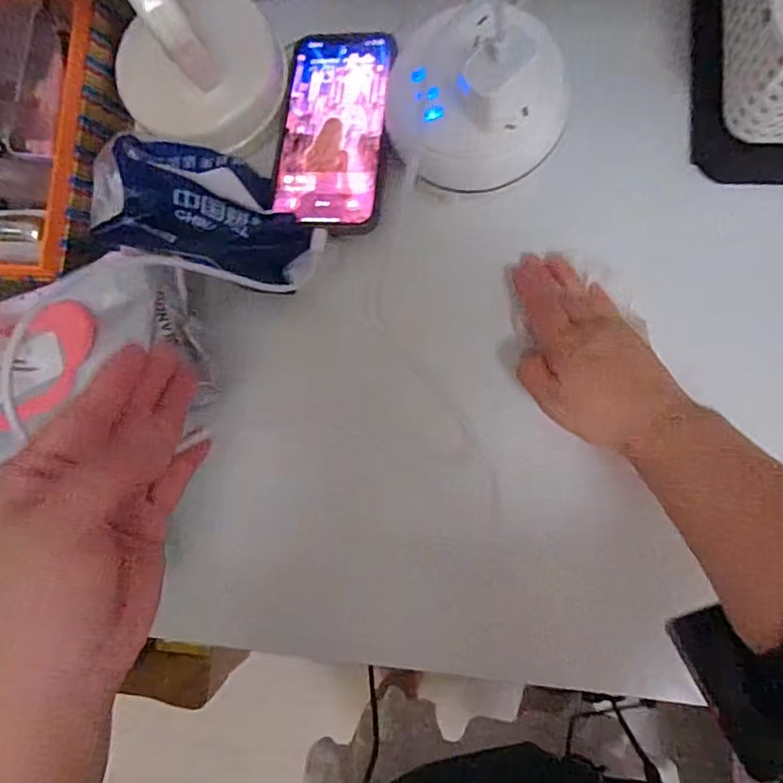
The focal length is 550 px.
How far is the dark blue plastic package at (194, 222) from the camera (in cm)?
37.3
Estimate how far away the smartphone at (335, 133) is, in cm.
39.8
